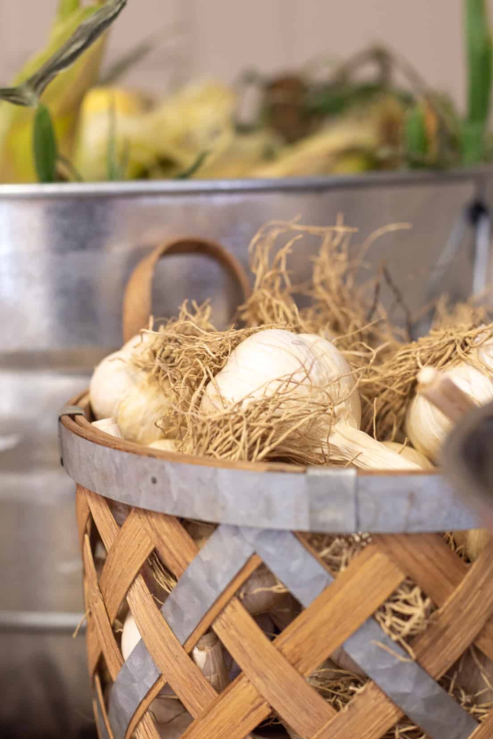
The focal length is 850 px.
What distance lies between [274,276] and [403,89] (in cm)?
48

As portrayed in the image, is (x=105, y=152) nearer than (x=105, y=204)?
No

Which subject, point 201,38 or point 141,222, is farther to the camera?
point 201,38

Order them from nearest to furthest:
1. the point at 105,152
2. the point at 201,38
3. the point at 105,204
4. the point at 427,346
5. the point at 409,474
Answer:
the point at 409,474 < the point at 427,346 < the point at 105,204 < the point at 105,152 < the point at 201,38

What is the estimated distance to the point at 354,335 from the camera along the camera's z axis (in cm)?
42

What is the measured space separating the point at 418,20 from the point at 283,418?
3.84ft

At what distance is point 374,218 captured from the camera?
496mm

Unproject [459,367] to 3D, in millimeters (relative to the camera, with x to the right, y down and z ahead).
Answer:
(85, -1, 338)

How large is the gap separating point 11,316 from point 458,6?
42.3 inches

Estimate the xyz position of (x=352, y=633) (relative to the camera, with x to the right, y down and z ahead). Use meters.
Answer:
(0.03, 0.08, 0.26)

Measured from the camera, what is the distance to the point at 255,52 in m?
1.45

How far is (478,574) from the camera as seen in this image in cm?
26

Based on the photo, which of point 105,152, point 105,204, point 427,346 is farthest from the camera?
point 105,152

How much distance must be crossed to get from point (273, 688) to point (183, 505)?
0.21ft

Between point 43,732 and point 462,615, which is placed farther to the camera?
point 43,732

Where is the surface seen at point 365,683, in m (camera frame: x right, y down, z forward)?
(0.04, 0.10, 0.28)

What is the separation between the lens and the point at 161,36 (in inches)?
51.7

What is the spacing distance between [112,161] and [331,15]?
39.1 inches

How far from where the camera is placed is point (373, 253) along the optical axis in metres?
0.50

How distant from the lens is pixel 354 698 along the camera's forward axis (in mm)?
266

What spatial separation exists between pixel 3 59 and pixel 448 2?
0.72 metres

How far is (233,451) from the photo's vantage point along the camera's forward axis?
30 centimetres

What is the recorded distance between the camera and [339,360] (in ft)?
1.12
